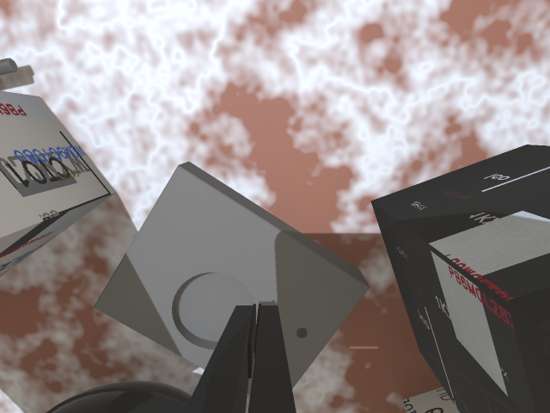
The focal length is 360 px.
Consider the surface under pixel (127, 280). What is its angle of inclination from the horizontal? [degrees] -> approx. 0 deg
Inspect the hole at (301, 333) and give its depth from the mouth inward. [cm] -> approx. 0.6 centimeters
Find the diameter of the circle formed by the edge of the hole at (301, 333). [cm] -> approx. 0.5 centimeters
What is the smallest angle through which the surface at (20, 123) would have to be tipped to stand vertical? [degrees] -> approx. 0 deg
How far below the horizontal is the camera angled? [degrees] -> approx. 78 deg
